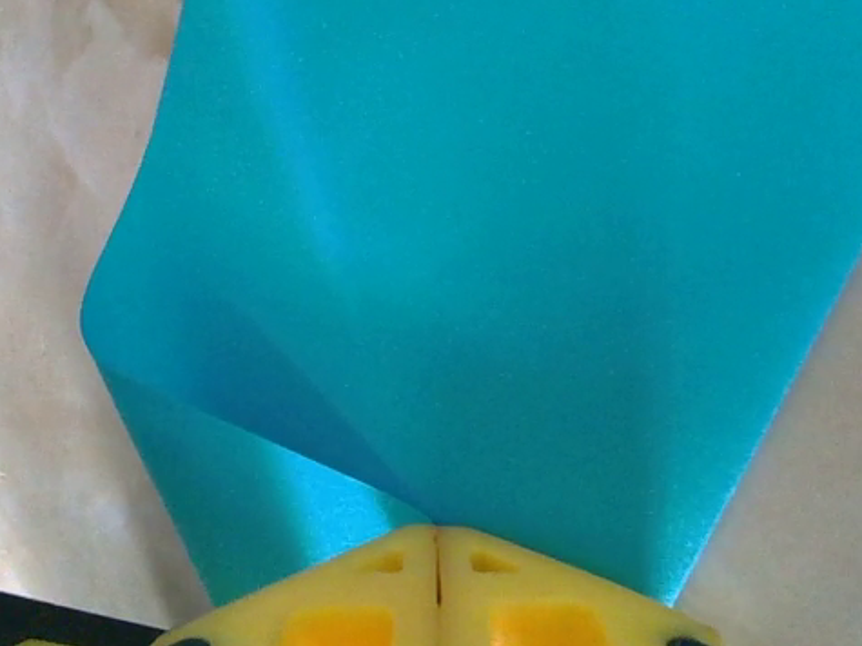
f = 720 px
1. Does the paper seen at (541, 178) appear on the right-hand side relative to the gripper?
Yes
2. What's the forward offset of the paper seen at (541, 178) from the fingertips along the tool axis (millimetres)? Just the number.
8
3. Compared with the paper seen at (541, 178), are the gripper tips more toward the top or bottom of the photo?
Bottom
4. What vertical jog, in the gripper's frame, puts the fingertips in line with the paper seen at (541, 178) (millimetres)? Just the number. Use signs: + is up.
+50
